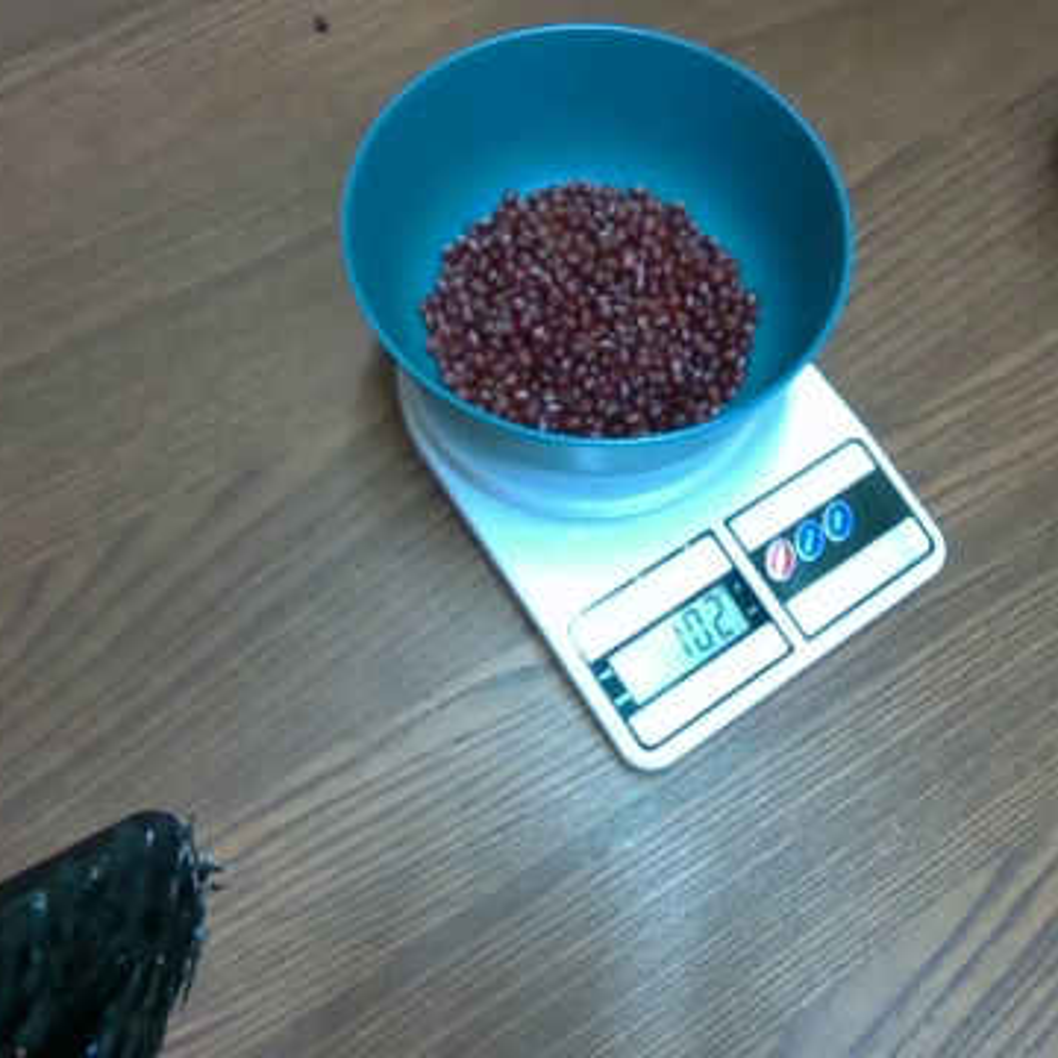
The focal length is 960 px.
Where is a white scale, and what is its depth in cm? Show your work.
Position in the image: (697, 571)
Endpoints: (511, 585), (822, 378)
Span in pixels = sqrt((822 - 511)**2 + (585 - 378)**2) = 374 px
True span ~ 15.0 cm
Depth = focal length * true span / span in pixels = 960 * 15.0 / 374 = 38.5 cm
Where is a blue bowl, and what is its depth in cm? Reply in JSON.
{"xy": [606, 104], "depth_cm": 36.0}
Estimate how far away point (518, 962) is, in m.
0.321
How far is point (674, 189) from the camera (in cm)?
38.0
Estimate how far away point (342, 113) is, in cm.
44.3
